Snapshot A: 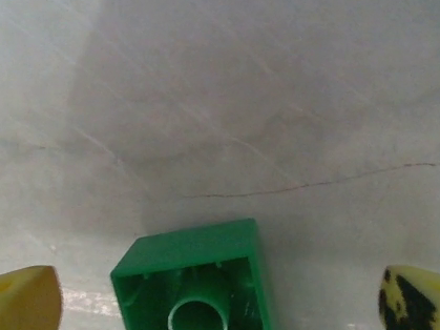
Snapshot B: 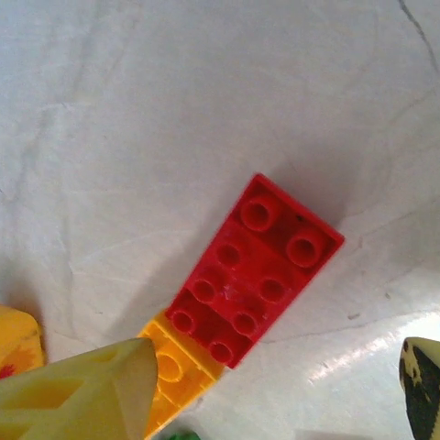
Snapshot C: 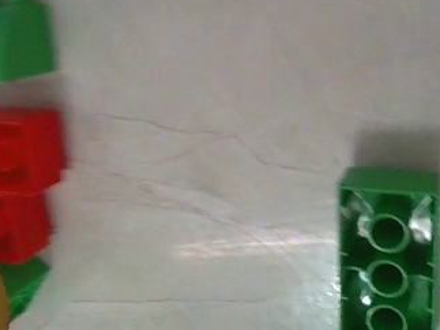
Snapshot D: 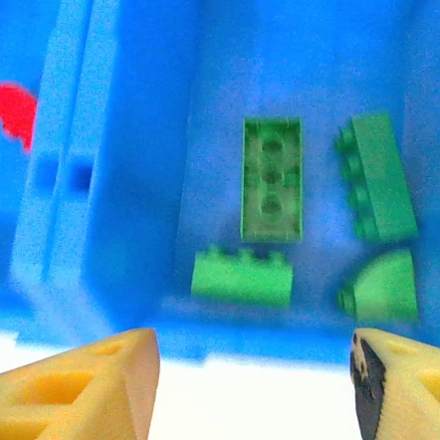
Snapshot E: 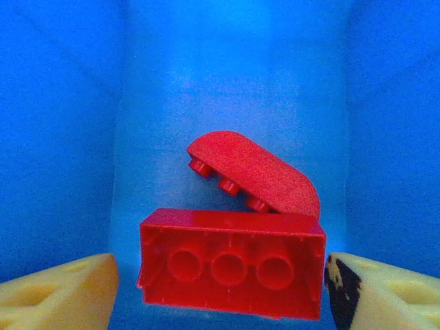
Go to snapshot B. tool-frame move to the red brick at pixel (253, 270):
0.01 m to the left; 0.01 m up; 0.02 m forward
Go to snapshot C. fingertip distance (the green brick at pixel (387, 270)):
0.10 m
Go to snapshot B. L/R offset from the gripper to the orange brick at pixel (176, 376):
0.04 m to the left
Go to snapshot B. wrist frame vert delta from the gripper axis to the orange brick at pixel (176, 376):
0.04 m down
